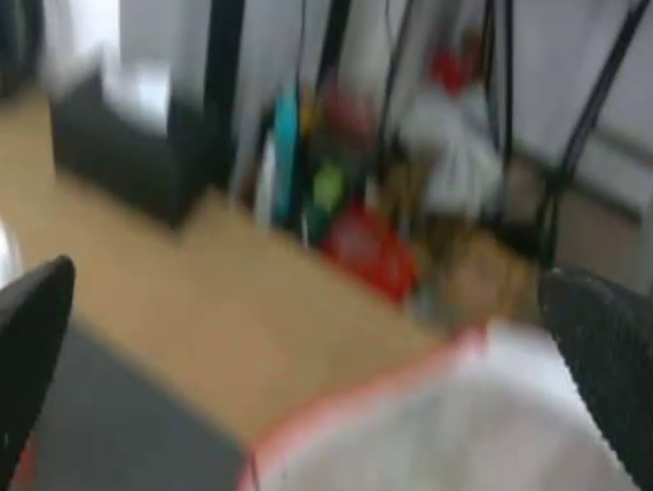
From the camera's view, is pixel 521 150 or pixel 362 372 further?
pixel 521 150

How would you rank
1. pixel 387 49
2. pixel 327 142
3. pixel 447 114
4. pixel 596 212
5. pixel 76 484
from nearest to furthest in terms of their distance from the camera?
1. pixel 76 484
2. pixel 327 142
3. pixel 387 49
4. pixel 447 114
5. pixel 596 212

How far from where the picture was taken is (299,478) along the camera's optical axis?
0.279m

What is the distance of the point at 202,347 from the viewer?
2.100 ft

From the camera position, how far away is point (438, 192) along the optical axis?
2058mm

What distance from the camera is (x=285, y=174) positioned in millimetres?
1081

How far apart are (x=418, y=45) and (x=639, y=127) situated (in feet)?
3.626

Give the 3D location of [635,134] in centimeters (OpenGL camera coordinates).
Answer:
(130.7, 35.3, -255.4)

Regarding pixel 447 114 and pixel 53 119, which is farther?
pixel 447 114

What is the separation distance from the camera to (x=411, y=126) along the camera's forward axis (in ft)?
6.753

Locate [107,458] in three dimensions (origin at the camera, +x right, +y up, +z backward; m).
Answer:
(-0.216, -0.157, -0.520)

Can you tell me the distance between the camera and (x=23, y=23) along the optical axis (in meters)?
0.727

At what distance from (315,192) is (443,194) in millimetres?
955

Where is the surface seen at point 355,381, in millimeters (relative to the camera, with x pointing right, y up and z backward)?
(33, -121, -671)

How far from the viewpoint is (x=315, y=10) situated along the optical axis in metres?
1.257

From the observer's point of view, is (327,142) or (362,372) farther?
(327,142)

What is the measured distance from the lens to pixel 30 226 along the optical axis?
2.226ft

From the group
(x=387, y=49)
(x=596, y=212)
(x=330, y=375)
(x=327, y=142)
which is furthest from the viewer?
(x=596, y=212)

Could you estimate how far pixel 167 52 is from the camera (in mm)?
854

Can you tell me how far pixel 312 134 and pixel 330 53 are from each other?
0.230 m

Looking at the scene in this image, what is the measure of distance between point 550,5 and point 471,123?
0.759 m

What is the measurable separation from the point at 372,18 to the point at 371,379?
3.802ft

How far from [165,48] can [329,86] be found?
0.513 metres
